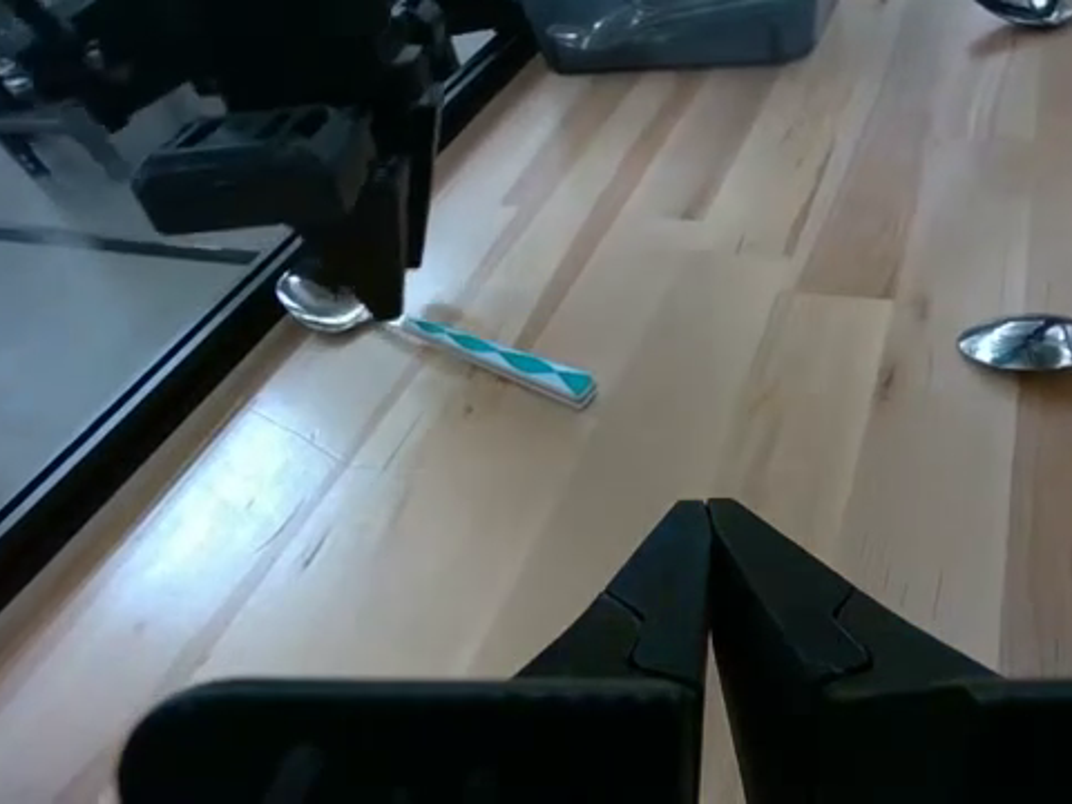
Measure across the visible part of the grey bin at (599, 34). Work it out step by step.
True size ~ 17.7 cm
Opposite edges: (537, 36), (818, 36)
Size in the image = 818 - 537 = 281 px
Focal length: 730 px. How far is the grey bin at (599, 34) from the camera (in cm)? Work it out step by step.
Depth = focal length * true size / size in the image = 730 * 17.7 / 281 = 46.0 cm
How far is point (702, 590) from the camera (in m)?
0.074
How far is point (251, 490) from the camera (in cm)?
27.0
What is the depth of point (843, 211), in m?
0.313
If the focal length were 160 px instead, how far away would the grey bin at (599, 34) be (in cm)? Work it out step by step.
Depth = focal length * true size / size in the image = 160 * 17.7 / 281 = 10.1 cm
